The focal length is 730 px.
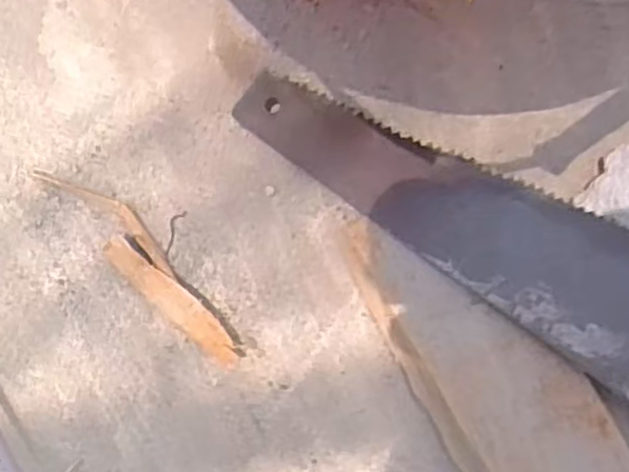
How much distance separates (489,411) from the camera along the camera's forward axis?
0.33 meters

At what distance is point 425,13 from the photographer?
34.5 centimetres

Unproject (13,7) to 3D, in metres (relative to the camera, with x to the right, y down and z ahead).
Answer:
(-0.138, -0.105, 0.326)

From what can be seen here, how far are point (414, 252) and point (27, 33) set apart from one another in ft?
0.65

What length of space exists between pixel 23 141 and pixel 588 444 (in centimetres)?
27.9

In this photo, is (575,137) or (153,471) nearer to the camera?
(153,471)

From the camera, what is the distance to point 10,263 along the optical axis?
1.045 ft

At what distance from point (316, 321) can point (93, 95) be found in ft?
0.47

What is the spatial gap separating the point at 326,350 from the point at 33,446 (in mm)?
141

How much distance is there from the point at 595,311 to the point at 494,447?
69mm

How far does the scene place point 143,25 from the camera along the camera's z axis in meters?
0.33

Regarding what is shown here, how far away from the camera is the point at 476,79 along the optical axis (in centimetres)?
34.6

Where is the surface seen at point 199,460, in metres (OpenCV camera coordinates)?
(-0.051, 0.102, 0.321)

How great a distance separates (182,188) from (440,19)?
0.439 ft

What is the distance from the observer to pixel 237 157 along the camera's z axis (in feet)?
1.09

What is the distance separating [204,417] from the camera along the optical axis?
12.69 inches

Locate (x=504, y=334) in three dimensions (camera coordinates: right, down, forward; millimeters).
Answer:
(78, 42, 327)

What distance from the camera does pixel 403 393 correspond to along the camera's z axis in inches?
13.17

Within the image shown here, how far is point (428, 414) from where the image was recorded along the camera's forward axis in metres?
0.33
